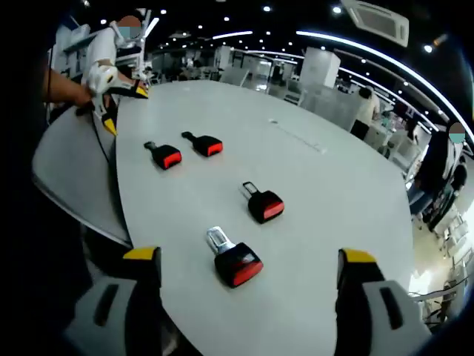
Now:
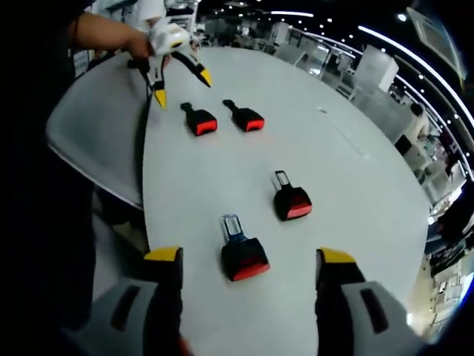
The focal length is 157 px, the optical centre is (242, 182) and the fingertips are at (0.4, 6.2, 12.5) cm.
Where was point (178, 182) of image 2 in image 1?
[158, 213]
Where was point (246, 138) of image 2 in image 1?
[210, 162]
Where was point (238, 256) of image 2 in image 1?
[231, 263]
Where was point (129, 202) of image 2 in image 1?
[118, 240]
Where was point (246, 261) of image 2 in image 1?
[240, 265]
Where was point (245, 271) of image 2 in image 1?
[241, 275]
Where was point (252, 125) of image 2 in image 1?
[212, 150]
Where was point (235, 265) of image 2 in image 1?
[231, 272]
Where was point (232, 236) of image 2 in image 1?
[219, 247]
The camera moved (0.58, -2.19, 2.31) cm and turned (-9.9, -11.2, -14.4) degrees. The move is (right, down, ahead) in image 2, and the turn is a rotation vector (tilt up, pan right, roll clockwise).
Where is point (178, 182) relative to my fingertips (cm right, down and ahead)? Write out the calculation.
Match in image 1: (158, 213)
Lens distortion: too large to triangulate
Estimated depth ~ 23.3 cm
Right of the camera ~ -9.9 cm
Down from the camera ~ 0.1 cm
Offset = (right, down, depth) - fingertips = (-9.9, 0.1, 23.3) - (0.4, 6.2, 12.5) = (-10.3, -6.1, 10.8) cm
Between the fingers? no
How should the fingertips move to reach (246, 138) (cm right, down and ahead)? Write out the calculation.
Match in image 1: (210, 162)
Lens distortion: small
Without the rotation = (210, 162) rotated by (9.9, 11.2, 14.4) degrees = (250, 131)
Shift in y = 131 - 138 = -7 px, too small to triangulate
Estimated depth ~ 32.1 cm
Right of the camera ~ 1.0 cm
Down from the camera ~ -9.2 cm
Offset = (right, down, depth) - fingertips = (1.0, -9.2, 32.1) - (0.4, 6.2, 12.5) = (0.6, -15.4, 19.6) cm
Between the fingers? no
